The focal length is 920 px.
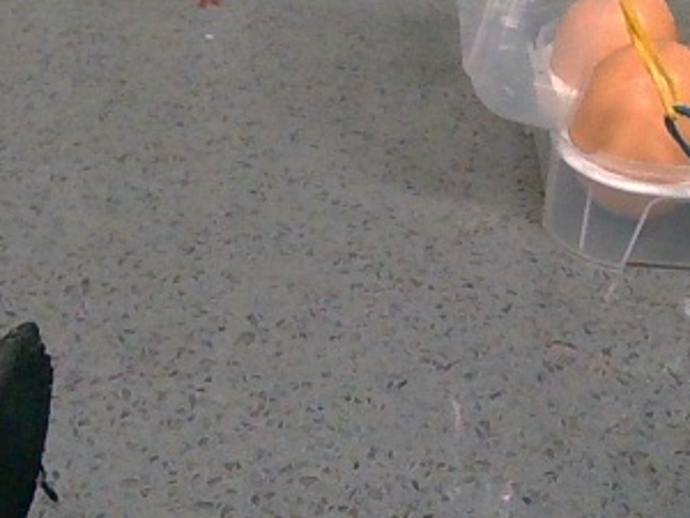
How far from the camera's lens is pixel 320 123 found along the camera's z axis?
0.331 metres

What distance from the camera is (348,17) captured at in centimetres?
40.7

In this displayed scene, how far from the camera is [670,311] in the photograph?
258 mm

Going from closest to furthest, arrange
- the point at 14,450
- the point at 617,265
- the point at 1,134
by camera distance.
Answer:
1. the point at 14,450
2. the point at 617,265
3. the point at 1,134

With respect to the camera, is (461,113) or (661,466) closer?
(661,466)

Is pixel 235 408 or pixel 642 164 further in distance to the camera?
pixel 642 164

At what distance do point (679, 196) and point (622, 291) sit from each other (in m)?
0.032

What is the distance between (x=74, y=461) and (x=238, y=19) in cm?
24.6

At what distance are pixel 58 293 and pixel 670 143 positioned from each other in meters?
0.172

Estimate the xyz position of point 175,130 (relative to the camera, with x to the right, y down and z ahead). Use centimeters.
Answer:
(-6.0, -4.6, 32.1)

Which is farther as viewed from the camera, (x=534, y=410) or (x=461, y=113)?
(x=461, y=113)

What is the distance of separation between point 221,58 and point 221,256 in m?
0.131

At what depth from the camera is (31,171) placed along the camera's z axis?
29.5 centimetres

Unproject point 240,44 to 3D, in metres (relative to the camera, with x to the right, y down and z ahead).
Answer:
(-0.044, -0.090, 0.379)

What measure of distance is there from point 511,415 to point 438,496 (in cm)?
3.1

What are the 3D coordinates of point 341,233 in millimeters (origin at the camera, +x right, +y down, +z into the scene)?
(-1, -8, 278)

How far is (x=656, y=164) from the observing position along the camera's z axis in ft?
0.827

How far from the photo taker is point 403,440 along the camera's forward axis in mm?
216

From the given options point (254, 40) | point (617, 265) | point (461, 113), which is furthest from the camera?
point (254, 40)

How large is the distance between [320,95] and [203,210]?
0.086 meters

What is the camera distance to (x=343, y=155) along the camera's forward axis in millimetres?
315

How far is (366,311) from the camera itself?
25.1cm

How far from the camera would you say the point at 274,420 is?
219 millimetres
